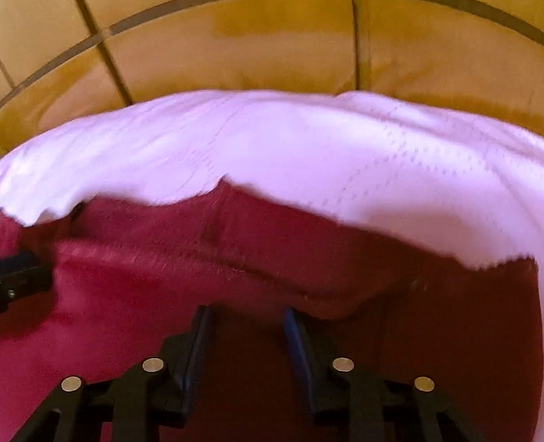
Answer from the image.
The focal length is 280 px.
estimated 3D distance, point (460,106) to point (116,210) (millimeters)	393
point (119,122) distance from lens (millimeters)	331
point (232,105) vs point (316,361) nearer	point (316,361)
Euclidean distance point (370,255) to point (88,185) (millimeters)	280
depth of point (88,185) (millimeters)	249
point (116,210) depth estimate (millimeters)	169
